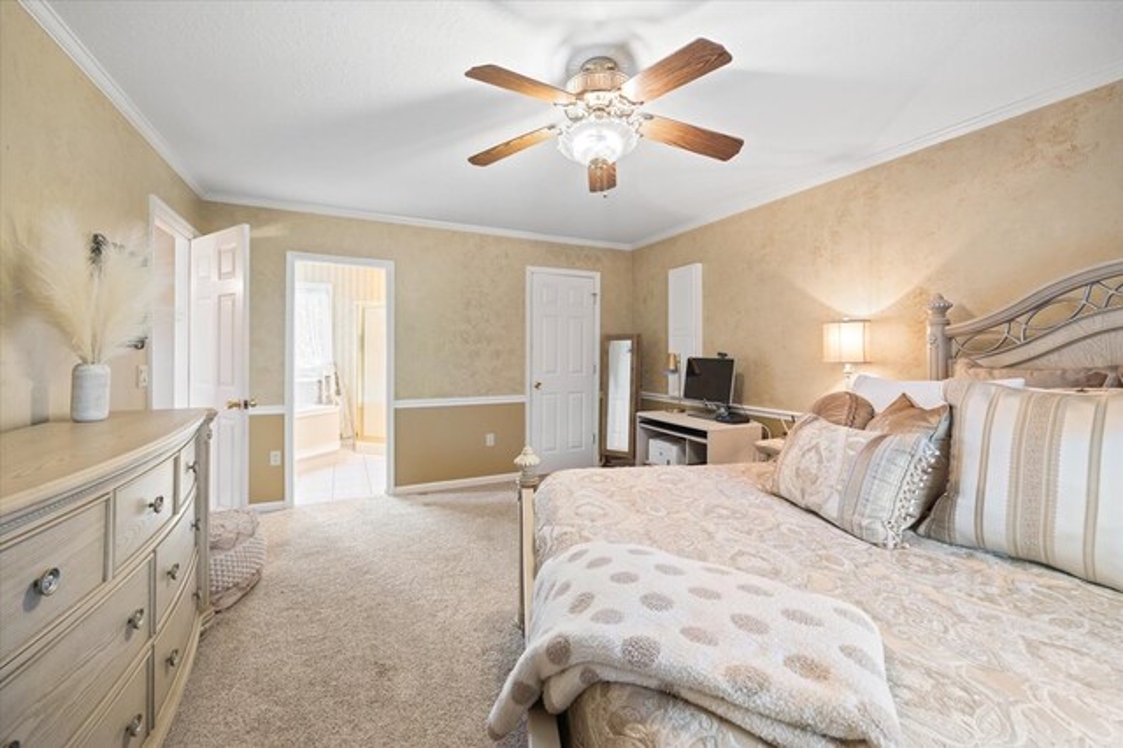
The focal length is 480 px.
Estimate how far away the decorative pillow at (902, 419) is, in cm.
158.3
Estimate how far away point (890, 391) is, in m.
1.962
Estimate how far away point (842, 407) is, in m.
1.903
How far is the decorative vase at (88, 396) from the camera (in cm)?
168.1
